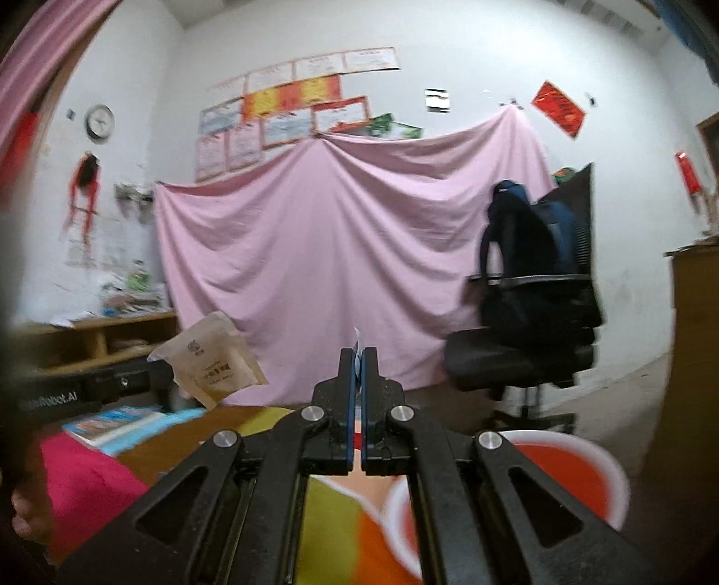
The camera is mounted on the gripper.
<question>Camera distance of the spot at pixel 454,213, in centimetres?</question>
<answer>107.8 centimeters</answer>
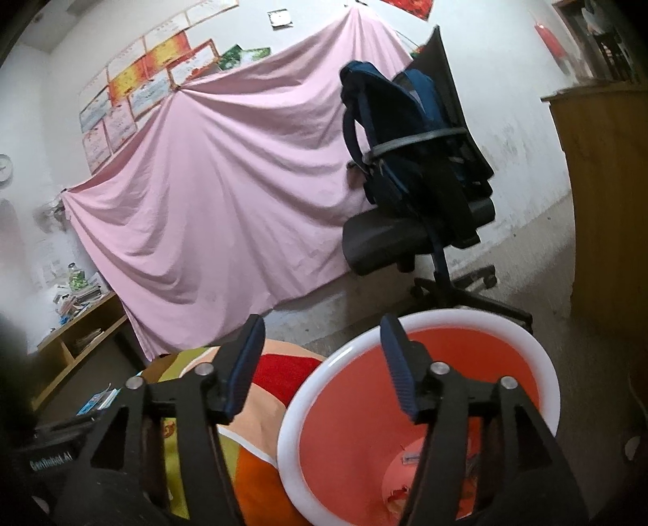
<question>Camera distance of the spot at pixel 527,195, in centimetres?</question>
<answer>111.0 centimeters</answer>
